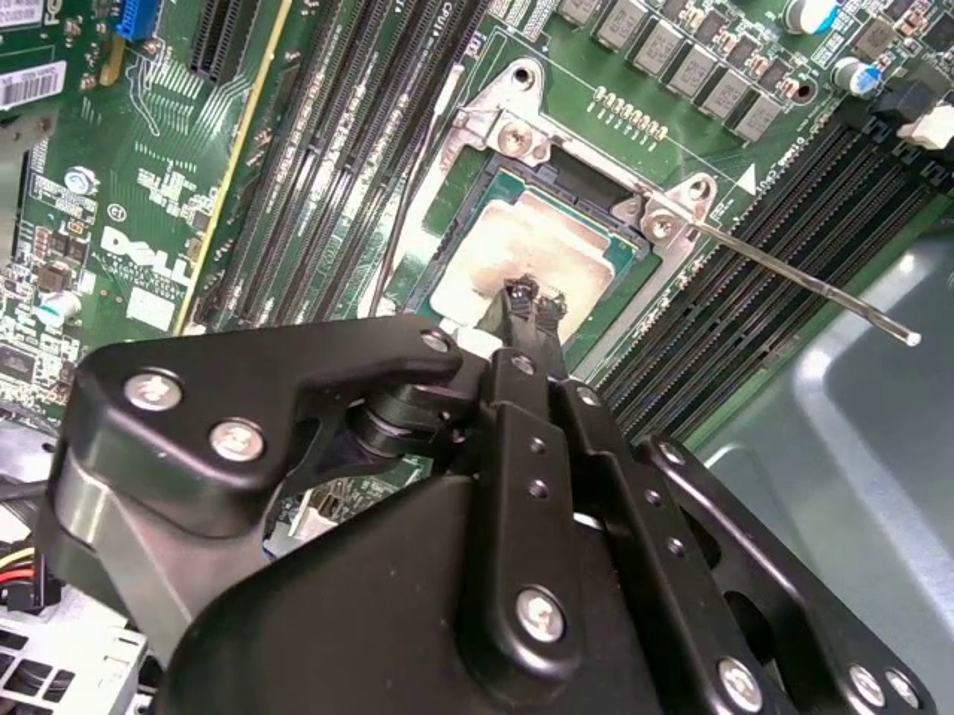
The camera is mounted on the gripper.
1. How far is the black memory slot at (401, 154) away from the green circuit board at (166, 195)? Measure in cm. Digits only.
6.9
